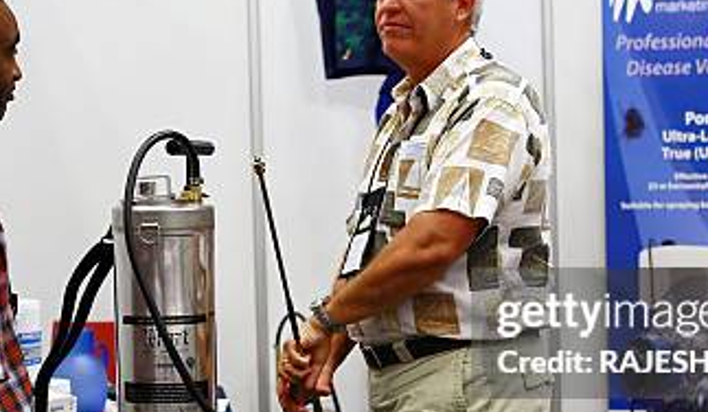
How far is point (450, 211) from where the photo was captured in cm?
227

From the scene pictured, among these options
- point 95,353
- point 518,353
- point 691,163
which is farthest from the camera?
point 691,163

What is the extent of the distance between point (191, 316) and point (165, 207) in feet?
0.64

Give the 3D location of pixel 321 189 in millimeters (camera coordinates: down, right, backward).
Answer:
(-59, -119, -5265)

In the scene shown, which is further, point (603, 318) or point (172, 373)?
point (603, 318)

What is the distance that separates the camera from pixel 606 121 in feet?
17.1

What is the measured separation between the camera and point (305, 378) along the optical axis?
8.07 feet

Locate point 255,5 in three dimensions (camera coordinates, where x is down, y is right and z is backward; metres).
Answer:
(-0.72, -0.35, -5.21)

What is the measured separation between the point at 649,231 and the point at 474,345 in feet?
9.68

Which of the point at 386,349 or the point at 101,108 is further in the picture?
the point at 101,108

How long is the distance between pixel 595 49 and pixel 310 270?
1.33 meters

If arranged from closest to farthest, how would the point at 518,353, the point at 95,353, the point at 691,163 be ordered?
the point at 518,353 < the point at 95,353 < the point at 691,163

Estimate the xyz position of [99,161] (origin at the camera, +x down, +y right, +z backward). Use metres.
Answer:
(-0.16, -0.91, -5.21)

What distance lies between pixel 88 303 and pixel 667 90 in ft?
9.73

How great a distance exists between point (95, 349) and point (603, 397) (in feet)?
6.84

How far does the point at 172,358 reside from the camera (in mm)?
2502

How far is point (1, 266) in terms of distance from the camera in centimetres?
191

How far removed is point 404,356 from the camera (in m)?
2.42

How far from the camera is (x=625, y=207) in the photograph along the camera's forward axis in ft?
17.1

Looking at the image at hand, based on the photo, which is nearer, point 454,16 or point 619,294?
point 454,16

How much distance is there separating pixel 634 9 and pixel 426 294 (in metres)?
3.02

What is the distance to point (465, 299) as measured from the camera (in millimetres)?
2352

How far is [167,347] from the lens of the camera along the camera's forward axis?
2.49 meters
